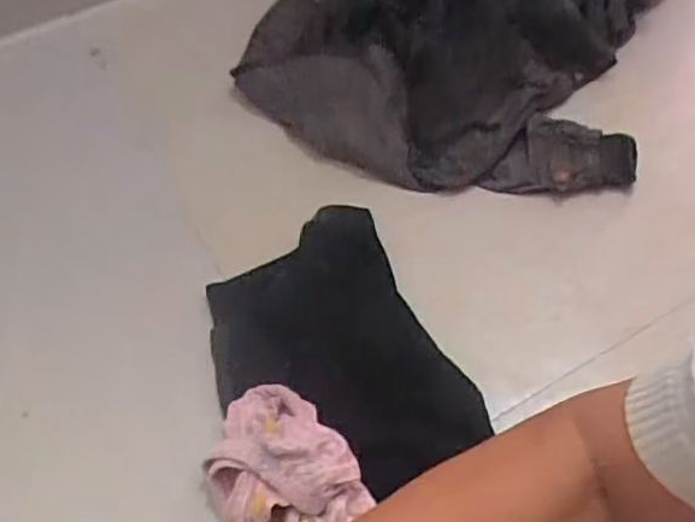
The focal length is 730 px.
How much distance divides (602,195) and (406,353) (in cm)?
28.0

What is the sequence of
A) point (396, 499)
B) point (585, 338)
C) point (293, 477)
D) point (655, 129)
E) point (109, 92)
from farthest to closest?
point (109, 92) → point (655, 129) → point (585, 338) → point (293, 477) → point (396, 499)

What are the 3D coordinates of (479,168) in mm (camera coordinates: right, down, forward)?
(156, -109, 853)

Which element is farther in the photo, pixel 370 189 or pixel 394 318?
pixel 370 189

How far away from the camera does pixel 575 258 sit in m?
0.745

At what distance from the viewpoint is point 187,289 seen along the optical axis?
0.850m

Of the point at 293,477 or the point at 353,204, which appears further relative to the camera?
the point at 353,204

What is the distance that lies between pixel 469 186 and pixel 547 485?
1.811 ft

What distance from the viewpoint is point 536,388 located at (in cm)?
67.8

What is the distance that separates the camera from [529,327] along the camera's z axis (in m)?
0.713

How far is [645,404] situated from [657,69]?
2.341 feet

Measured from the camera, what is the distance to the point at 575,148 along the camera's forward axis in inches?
31.59

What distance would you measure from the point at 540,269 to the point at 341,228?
0.216 metres

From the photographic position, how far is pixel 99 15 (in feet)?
3.539

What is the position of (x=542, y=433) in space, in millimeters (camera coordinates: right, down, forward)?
(89, 78, 322)

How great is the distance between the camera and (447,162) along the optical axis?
85.0cm

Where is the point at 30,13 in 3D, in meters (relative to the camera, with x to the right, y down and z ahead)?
(-0.512, -0.402, 1.288)

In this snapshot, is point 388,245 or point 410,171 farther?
point 410,171

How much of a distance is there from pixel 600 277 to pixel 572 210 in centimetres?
8.9

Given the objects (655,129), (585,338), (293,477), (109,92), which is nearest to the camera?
(293,477)

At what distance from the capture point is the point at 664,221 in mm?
758

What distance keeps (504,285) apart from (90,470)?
1.503 ft

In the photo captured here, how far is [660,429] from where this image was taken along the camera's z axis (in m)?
0.268
